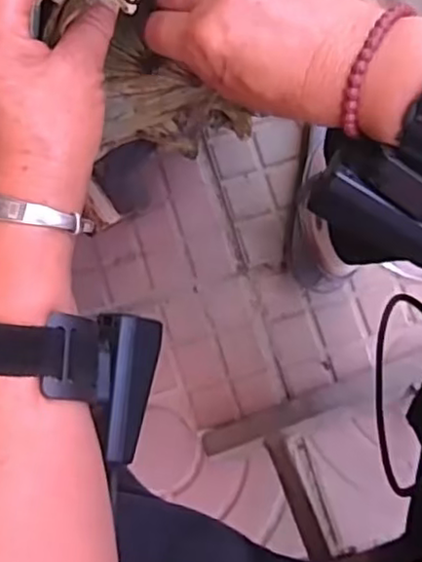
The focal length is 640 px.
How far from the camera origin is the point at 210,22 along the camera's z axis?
283 millimetres

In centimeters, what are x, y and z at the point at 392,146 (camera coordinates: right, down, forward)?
(7.8, -6.0, 28.7)

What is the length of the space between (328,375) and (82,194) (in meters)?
0.533

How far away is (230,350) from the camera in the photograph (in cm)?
76.3

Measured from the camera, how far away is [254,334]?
76.4 centimetres

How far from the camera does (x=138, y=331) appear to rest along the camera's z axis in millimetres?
333

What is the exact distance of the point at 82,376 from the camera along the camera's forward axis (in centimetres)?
28.6

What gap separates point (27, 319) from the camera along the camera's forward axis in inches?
10.68

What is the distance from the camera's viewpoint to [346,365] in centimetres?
76.6

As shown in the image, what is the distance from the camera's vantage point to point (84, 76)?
0.277 metres

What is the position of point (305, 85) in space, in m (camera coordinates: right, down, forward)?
(0.043, -0.090, 0.290)

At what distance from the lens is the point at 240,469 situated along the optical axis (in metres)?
0.781

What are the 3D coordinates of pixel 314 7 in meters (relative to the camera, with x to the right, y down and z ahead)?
(0.048, -0.127, 0.287)
